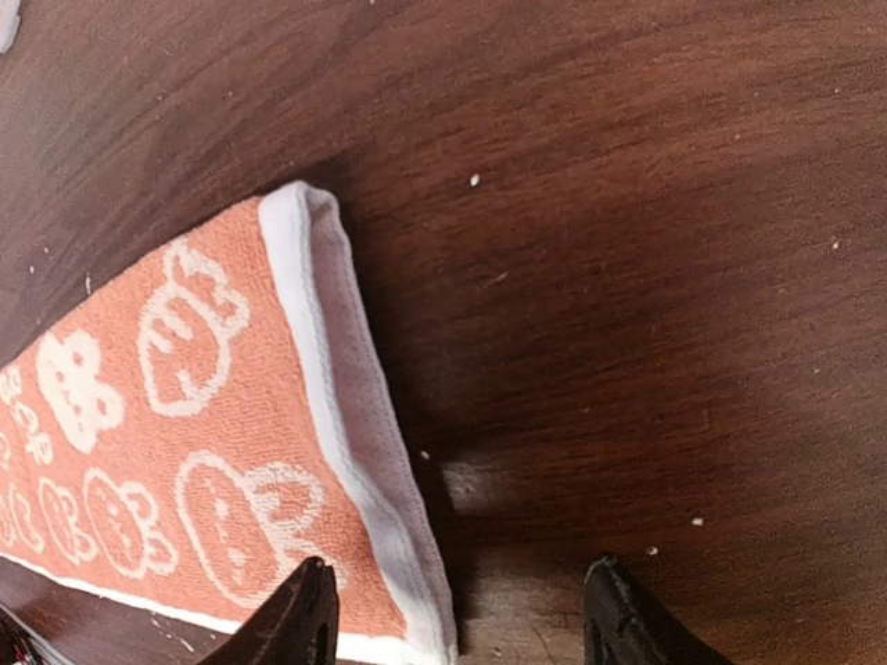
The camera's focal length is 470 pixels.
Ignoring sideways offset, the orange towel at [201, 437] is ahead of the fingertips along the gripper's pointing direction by 1.3in.
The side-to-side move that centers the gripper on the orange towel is 2.8in to the left.
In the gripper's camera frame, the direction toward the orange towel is up.
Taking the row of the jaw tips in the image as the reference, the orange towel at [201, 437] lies above it.
